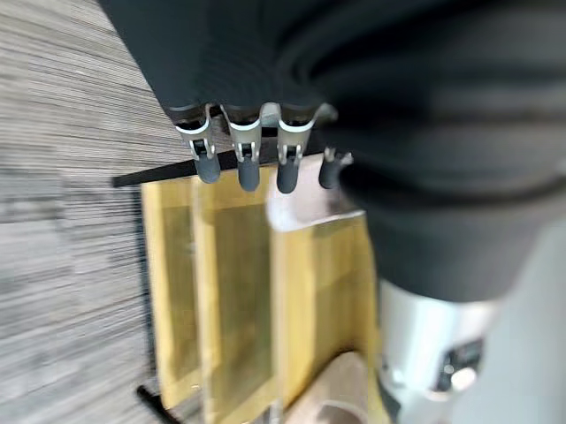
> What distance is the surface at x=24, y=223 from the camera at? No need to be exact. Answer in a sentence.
The camera is separated from the surface at x=24, y=223 by 511 millimetres.
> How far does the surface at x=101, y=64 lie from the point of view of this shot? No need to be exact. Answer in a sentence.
Along the camera's viewing axis, the surface at x=101, y=64 is 586 millimetres out.
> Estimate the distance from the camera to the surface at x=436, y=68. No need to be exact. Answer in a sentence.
In camera coordinates, the surface at x=436, y=68 has a depth of 41 millimetres.
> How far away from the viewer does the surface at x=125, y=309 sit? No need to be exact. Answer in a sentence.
From where the picture was taken, the surface at x=125, y=309 is about 664 millimetres away.
